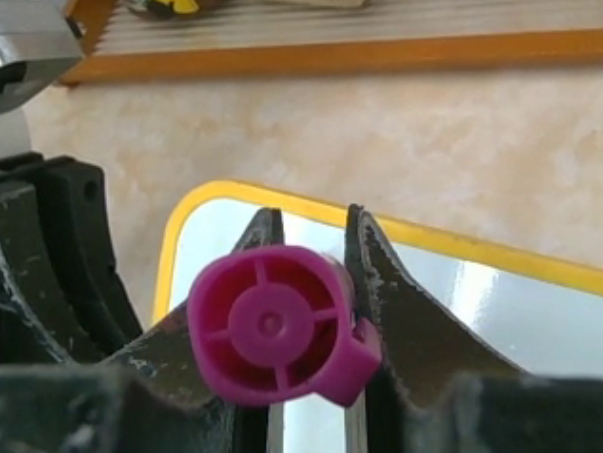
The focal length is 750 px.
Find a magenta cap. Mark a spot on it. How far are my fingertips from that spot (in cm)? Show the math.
Where the fingertips would meet: at (321, 227), depth ≈ 14.9 cm
Magenta cap: at (274, 337), depth ≈ 7.2 cm
Forward = object depth − fingertip depth = 7.2 − 14.9 = -7.7 cm
Right of the fingertips ≈ -0.3 cm
Down from the fingertips ≈ 0.0 cm
Total distance = √(forward² + right² + down²) = √((-7.7)² + (-0.3)² + 0.0²) = 7.7 cm
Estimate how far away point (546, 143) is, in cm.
44.0
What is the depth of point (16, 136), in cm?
26.9
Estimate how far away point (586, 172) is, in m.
0.421
